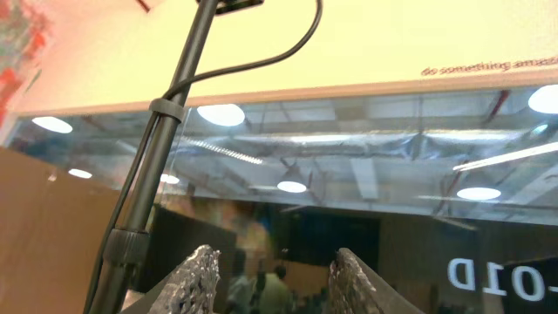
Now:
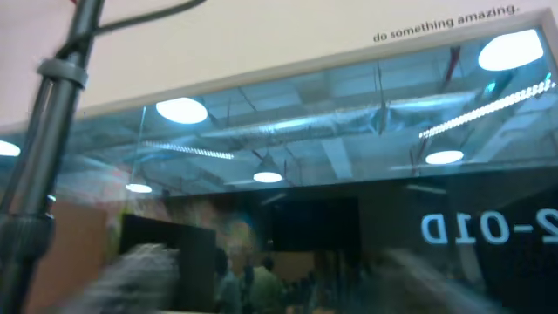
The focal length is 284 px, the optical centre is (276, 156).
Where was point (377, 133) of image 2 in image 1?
[409, 159]
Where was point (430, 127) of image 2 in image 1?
[467, 161]
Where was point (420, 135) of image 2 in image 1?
[455, 167]
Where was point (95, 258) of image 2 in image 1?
hidden
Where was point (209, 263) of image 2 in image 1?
[228, 264]
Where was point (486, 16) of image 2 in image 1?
[545, 64]
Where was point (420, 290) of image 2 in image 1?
on the gripper
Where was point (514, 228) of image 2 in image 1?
[550, 289]
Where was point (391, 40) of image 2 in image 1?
[440, 76]
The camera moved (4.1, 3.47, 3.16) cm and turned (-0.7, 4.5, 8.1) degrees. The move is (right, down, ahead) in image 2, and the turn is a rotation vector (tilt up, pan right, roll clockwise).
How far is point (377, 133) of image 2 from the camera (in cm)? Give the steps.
In image 1: (409, 159)
Lens distortion: small
Without the rotation = (409, 159) rotated by (0.7, -4.5, -8.1) degrees = (382, 139)
Shift in y = 139 - 133 = 6 px, too small to triangulate
Depth ≈ 162.7 cm
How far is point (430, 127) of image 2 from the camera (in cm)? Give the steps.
In image 1: (467, 161)
Lens distortion: small
Without the rotation = (467, 161) rotated by (0.7, -4.5, -8.1) degrees = (435, 133)
Shift in y = 133 - 127 = 6 px, too small to triangulate
Depth ≈ 155.1 cm
